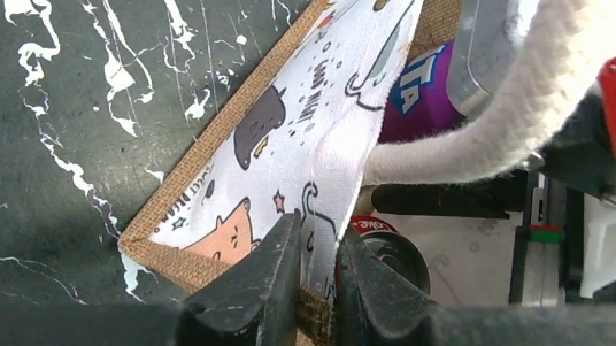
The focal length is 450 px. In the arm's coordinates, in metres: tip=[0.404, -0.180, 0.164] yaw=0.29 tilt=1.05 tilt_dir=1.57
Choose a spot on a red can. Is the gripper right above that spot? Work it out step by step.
Red can: pixel (389, 244)
Where the gripper would land: (216, 225)
Offset right in the picture ≈ 0.049 m
Offset up in the picture ≈ -0.006 m
Picture right, in the arm's axes = (cos(yaw), sin(yaw)) = (cos(0.29), sin(0.29)) = (0.958, 0.286)
Picture up, in the arm's axes = (-sin(yaw), cos(yaw)) = (-0.286, 0.958)
Move = offset right · picture right + offset up · picture up = 0.049 · (0.958, 0.286) + (-0.006) · (-0.286, 0.958) = (0.049, 0.008) m
New position = tip + move = (0.404, -0.180) + (0.049, 0.008) = (0.453, -0.172) m
Distance to move = √(0.049² + 0.008²) = 0.050 m
Lined up (within 0.02 m)? 0.050 ≥ 0.02, so no
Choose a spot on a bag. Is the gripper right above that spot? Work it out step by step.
Bag: pixel (299, 128)
Where the gripper would land: (216, 225)
Offset right in the picture ≈ 0.002 m
Offset up in the picture ≈ 0.039 m
Picture right, in the arm's axes = (cos(yaw), sin(yaw)) = (cos(0.29), sin(0.29)) = (0.958, 0.286)
Picture up, in the arm's axes = (-sin(yaw), cos(yaw)) = (-0.286, 0.958)
Move = offset right · picture right + offset up · picture up = 0.002 · (0.958, 0.286) + 0.039 · (-0.286, 0.958) = (-0.009, 0.038) m
New position = tip + move = (0.404, -0.180) + (-0.009, 0.038) = (0.395, -0.142) m
Distance to move = √((-0.009)² + 0.038²) = 0.039 m
Lined up (within 0.02 m)? 0.039 ≥ 0.02, so no
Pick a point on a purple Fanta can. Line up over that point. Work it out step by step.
Purple Fanta can: pixel (418, 110)
Where the gripper would land: (216, 225)
Offset right in the picture ≈ 0.082 m
Offset up in the picture ≈ 0.061 m
Picture right, in the arm's axes = (cos(yaw), sin(yaw)) = (cos(0.29), sin(0.29)) = (0.958, 0.286)
Picture up, in the arm's axes = (-sin(yaw), cos(yaw)) = (-0.286, 0.958)
Move = offset right · picture right + offset up · picture up = 0.082 · (0.958, 0.286) + 0.061 · (-0.286, 0.958) = (0.061, 0.082) m
New position = tip + move = (0.404, -0.180) + (0.061, 0.082) = (0.465, -0.098) m
Distance to move = √(0.061² + 0.082²) = 0.102 m
Already lined up (within 0.02 m)? 0.102 ≥ 0.02, so no
